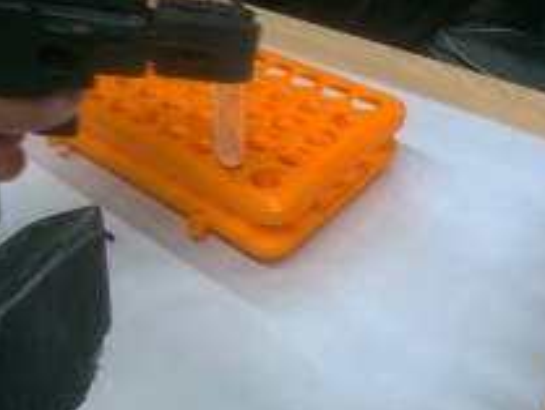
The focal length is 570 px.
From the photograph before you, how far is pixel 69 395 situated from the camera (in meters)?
0.081

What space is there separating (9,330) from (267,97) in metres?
0.283

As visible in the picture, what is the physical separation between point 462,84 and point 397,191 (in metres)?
0.183

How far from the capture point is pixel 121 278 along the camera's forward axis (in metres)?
0.299

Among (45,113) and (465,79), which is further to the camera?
(465,79)

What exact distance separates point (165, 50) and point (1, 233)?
18.2 centimetres

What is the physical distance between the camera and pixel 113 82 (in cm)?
36.0

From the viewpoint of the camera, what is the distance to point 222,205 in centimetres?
29.6

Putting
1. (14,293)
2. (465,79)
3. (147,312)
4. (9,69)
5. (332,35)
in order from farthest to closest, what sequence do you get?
(332,35)
(465,79)
(147,312)
(9,69)
(14,293)

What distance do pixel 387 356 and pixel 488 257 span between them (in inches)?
3.40

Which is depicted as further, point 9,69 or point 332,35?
point 332,35

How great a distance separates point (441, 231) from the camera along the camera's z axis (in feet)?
1.029

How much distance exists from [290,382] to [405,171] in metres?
0.166

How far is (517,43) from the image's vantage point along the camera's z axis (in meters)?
1.862

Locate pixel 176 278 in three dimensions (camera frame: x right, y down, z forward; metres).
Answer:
(-0.050, 0.038, 0.297)

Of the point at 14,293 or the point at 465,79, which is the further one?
the point at 465,79

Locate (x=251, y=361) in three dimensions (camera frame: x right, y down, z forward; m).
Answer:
(-0.009, 0.071, 0.257)

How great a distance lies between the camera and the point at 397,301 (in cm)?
27.8

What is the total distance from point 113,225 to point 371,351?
164 millimetres

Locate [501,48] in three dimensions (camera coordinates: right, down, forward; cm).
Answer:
(76.1, -51.8, 184.7)

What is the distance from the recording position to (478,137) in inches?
15.00

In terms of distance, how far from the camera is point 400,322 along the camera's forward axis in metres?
0.268

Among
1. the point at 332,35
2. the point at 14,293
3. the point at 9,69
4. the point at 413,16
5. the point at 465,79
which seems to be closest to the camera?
the point at 14,293
